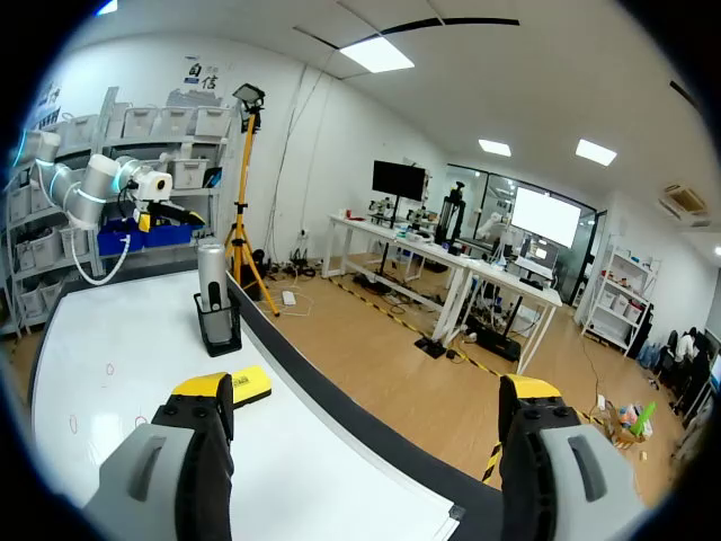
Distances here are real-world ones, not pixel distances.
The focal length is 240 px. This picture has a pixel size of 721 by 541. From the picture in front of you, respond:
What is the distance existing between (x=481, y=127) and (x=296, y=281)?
12.599ft

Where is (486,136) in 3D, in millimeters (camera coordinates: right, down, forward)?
(2231, -2585, 3464)

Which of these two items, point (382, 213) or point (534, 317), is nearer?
point (534, 317)

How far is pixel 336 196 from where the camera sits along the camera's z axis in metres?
3.197

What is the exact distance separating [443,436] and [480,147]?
5162mm

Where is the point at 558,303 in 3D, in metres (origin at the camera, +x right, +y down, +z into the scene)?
(1.328, 0.193, 1.241)

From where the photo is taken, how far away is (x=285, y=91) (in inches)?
79.31

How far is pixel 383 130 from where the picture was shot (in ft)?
11.161

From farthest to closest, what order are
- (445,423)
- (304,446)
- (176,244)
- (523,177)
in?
(523,177) → (176,244) → (445,423) → (304,446)

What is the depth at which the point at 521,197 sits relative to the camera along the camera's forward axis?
1.654 m

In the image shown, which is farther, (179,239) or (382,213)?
(382,213)

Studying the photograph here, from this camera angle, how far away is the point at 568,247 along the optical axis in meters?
1.402

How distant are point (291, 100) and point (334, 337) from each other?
261.5 cm

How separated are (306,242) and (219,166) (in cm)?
164.1

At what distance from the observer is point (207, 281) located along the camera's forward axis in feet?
1.081

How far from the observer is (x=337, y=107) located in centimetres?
261.3

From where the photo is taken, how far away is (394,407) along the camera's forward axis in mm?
1232

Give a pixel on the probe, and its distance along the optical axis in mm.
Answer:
[212, 277], 331 mm
